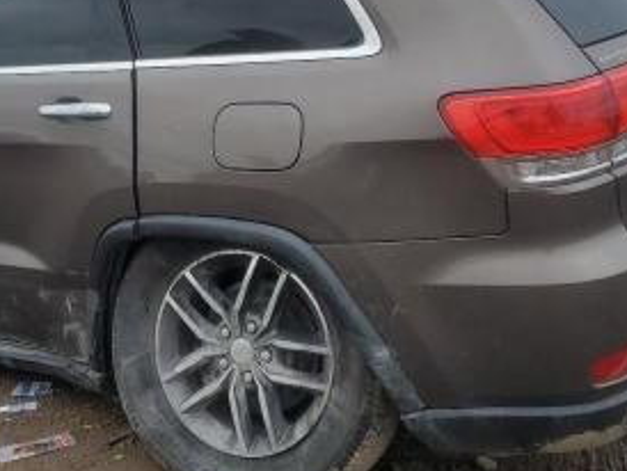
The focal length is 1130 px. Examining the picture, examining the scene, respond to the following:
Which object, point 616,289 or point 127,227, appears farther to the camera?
point 127,227

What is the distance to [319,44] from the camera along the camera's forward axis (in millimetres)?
2885

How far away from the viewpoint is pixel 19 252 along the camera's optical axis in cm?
351

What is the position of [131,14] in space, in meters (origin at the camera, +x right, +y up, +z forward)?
(-0.53, 0.64, 3.22)

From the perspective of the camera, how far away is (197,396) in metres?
3.29

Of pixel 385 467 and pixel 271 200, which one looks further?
pixel 385 467

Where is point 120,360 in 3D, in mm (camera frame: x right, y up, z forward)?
(-586, -377, 3390)

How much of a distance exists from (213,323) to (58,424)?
0.95 m

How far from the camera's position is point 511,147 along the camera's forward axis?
8.67ft

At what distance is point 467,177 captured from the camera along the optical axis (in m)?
2.70

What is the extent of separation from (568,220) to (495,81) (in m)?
0.36

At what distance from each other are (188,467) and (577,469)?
1159 millimetres

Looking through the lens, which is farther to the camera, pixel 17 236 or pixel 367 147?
pixel 17 236

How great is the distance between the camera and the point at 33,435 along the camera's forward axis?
3813 millimetres

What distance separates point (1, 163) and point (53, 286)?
1.38 ft

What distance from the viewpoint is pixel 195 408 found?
333 centimetres

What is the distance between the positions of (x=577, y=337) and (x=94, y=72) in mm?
1536

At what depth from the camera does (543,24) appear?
2710mm

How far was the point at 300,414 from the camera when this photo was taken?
3262 mm

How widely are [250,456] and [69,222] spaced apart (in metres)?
0.87

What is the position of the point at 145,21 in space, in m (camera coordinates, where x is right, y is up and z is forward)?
(-0.48, 0.62, 3.19)
